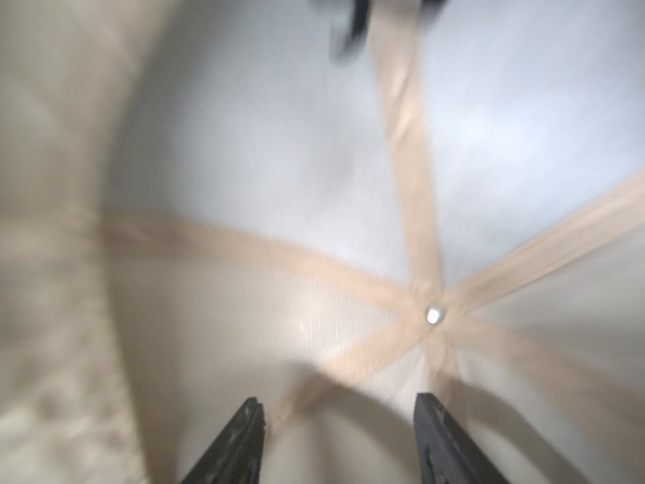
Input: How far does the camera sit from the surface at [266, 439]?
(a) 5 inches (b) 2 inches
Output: a
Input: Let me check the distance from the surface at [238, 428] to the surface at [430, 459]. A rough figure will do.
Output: 2 inches
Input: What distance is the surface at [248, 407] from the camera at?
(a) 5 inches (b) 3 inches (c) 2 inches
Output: b
